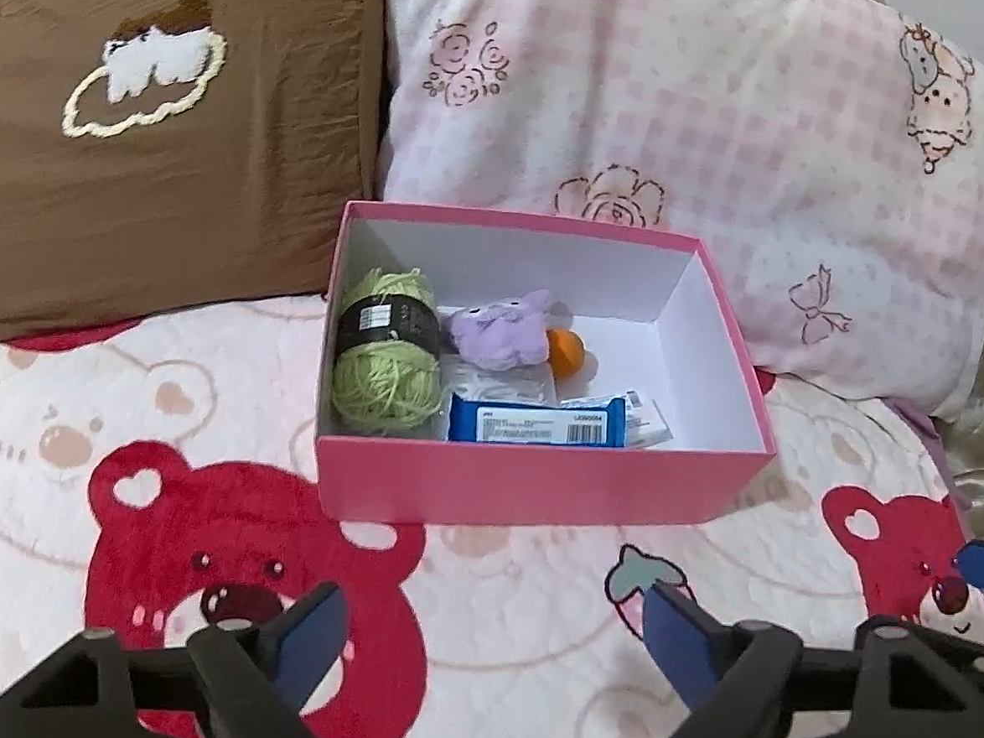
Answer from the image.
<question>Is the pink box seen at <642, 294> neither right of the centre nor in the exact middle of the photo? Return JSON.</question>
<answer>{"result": "no"}</answer>
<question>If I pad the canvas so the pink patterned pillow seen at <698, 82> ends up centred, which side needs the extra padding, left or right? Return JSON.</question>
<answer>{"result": "right"}</answer>
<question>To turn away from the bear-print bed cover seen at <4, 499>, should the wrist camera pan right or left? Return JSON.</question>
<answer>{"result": "right"}</answer>
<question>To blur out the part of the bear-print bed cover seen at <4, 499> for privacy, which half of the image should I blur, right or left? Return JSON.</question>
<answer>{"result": "left"}</answer>
